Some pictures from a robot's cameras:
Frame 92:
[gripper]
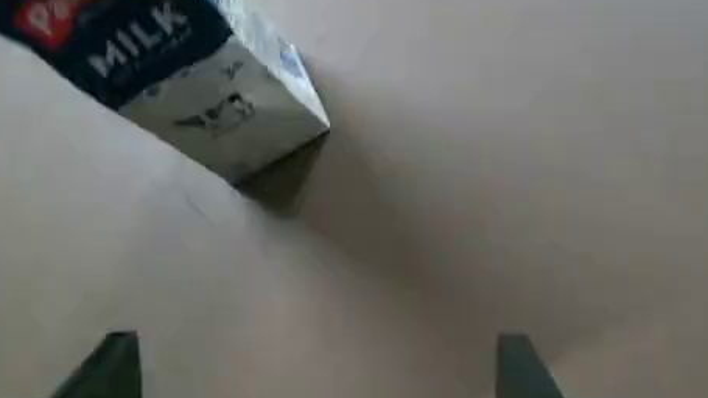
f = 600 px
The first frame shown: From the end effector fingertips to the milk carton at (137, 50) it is 15.8 cm.
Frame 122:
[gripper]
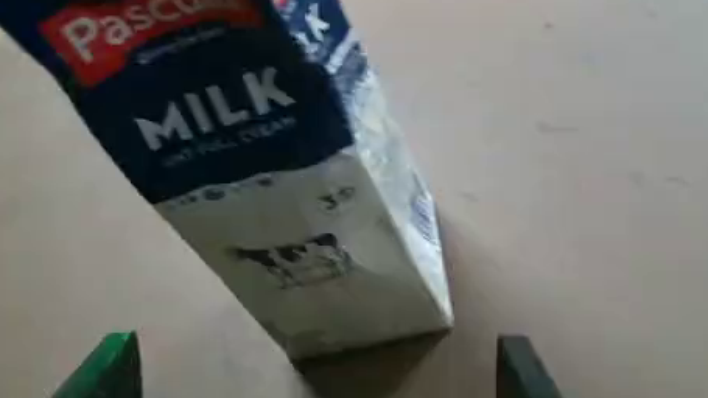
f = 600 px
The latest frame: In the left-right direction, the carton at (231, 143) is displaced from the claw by 2.7 cm left.
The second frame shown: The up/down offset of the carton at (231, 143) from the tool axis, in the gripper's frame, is 4.8 cm up.
